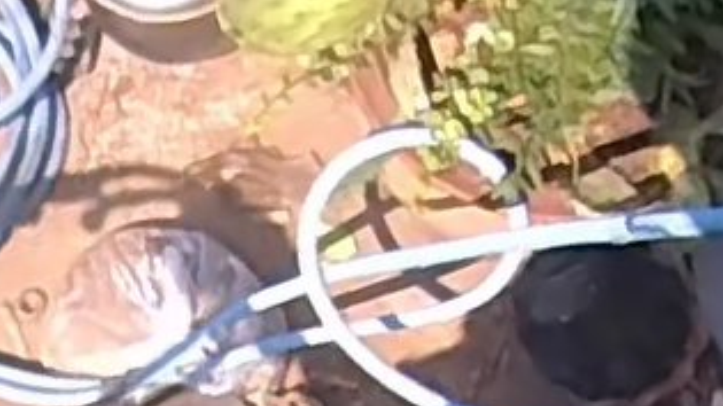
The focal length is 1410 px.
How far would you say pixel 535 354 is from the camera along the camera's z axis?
136.2 cm

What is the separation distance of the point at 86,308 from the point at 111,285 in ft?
0.112

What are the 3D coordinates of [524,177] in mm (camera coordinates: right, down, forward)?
(124, -19, 1087)

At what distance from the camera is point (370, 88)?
46.25 inches

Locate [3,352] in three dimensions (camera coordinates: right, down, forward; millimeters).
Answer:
(-349, 145, 1352)

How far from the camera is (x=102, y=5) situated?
4.451ft

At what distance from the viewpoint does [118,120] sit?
1.432 m

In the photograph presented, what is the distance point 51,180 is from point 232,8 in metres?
0.419

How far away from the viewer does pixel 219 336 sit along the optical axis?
1.305 metres

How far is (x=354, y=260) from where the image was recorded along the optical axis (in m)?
1.361

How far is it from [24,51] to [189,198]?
23.7cm

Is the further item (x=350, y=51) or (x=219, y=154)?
(x=219, y=154)

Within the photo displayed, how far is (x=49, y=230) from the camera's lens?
139.6 cm

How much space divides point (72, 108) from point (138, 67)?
3.22 inches

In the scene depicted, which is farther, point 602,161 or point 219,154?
point 219,154

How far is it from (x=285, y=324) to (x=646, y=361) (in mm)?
349

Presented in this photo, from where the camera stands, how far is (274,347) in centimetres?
130.1

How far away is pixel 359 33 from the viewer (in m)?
1.129

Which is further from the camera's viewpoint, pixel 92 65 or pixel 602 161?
pixel 92 65

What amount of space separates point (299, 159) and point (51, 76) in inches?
10.53

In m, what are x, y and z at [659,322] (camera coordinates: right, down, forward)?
(0.284, 0.114, 1.366)
